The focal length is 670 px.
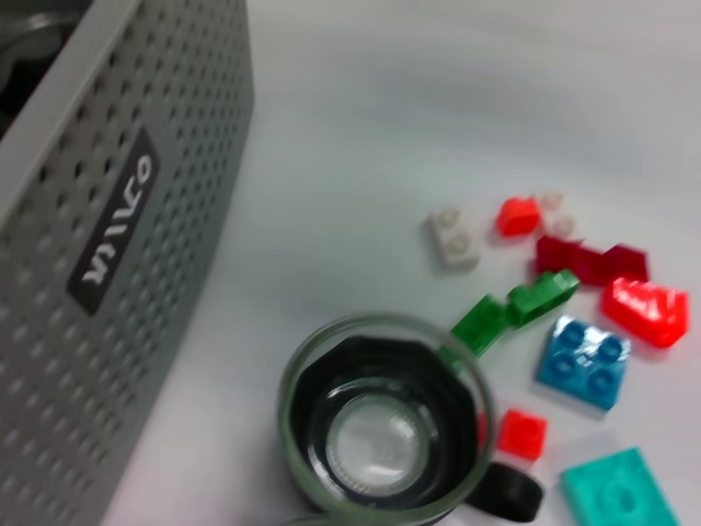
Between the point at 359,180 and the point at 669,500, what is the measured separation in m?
0.192

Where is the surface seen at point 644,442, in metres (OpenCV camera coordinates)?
(0.120, 0.070, 0.269)

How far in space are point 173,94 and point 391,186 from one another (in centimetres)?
13.8

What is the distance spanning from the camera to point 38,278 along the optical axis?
16.3 centimetres

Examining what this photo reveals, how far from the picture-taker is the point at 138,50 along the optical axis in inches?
7.48

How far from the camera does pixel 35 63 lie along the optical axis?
31.7cm

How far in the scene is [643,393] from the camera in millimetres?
279

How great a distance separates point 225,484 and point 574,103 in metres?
0.264

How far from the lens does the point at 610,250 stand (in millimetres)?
304

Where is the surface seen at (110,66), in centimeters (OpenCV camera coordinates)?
(-6.1, -5.3, 17.6)

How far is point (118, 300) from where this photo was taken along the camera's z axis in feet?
0.680

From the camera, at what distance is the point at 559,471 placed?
0.262 metres

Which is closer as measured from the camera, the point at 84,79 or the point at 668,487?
the point at 84,79

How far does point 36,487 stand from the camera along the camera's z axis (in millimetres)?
185

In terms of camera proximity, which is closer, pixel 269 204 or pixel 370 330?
pixel 370 330

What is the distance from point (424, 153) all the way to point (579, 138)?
0.270 feet

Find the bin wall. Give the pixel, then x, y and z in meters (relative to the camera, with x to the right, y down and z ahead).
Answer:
[100,230], at (-0.067, -0.010, 0.186)

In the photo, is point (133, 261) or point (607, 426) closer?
point (133, 261)
